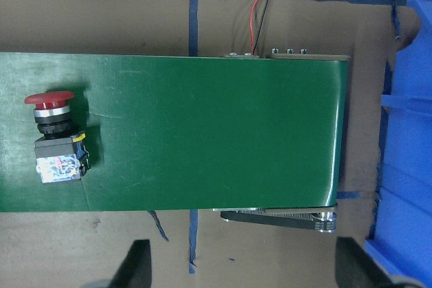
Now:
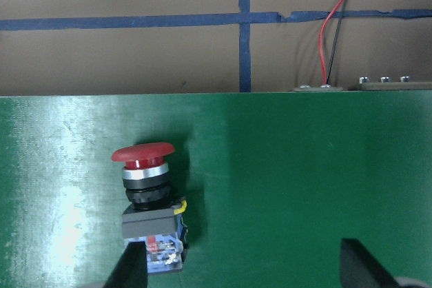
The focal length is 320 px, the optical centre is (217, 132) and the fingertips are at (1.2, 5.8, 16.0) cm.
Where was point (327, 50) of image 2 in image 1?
[257, 23]
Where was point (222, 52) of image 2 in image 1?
[175, 19]
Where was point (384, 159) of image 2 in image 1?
[277, 114]
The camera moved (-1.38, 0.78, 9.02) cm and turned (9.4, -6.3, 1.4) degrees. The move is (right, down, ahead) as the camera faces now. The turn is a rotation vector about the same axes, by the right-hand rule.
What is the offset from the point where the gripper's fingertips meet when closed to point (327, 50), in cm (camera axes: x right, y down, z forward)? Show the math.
Match in image 1: (257, 23)
Lens distortion: small
Without the rotation = (257, 23) rotated by (-9.4, 6.3, -1.4) degrees = (289, 76)
Parallax in x = 289 - 327 = -38 px
Pixels from centre = 289 - 217 = 72 px
Depth = (focal length * move right - pixels from centre * move ahead) / parallax = (320 * (-1.38) - 72 * 9.02) / (-38) = (-441.6 - 649.44) / (-38) = -1091.04 / (-38) = 28.7 cm
Right of the camera = (x - centre x) * depth / focal length = (327 - 217) * 28.7 / 320 = 9.9 cm
Down from the camera = (y - centre y) * depth / focal length = (50 - 132) * 28.7 / 320 = -7.4 cm
Offset = (right, down, depth) - fingertips = (9.9, -7.4, 28.7) - (1.2, 5.8, 16.0) = (8.7, -13.2, 12.7) cm
If I closed now, would that point be between the fingertips? no
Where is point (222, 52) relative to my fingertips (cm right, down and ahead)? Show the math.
Match in image 1: (175, 19)
Lens distortion: small
Without the rotation = (175, 19) rotated by (-9.4, 6.3, -1.4) degrees = (210, 77)
Parallax in y = 77 - 52 = 25 px
Pixels from centre = 77 - 132 = -55 px
Depth = (focal length * move down - pixels from centre * move ahead) / parallax = (320 * 0.78 - (-55) * 9.02) / 25 = (249.6 - (-496.1)) / 25 = 745.7 / 25 = 29.8 cm
Right of the camera = (x - centre x) * depth / focal length = (222 - 217) * 29.8 / 320 = 0.5 cm
Down from the camera = (y - centre y) * depth / focal length = (52 - 132) * 29.8 / 320 = -7.5 cm
Offset = (right, down, depth) - fingertips = (0.5, -7.5, 29.8) - (1.2, 5.8, 16.0) = (-0.7, -13.3, 13.8) cm
If I closed now, would that point be between the fingertips? no
